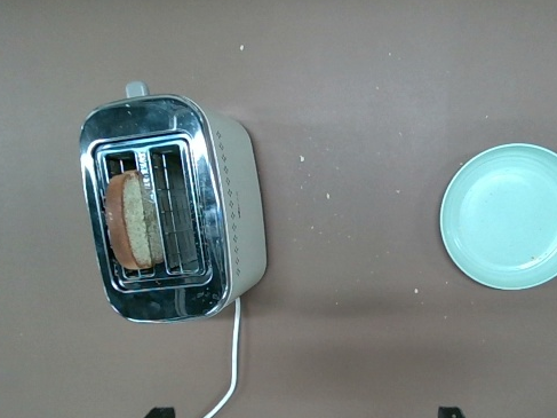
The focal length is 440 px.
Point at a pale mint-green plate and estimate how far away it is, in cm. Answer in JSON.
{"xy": [516, 214], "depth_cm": 61.2}
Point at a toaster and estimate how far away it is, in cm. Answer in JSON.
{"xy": [236, 214], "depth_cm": 52.2}
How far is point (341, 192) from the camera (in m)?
0.638
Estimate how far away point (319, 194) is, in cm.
64.2
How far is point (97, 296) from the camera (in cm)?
69.9
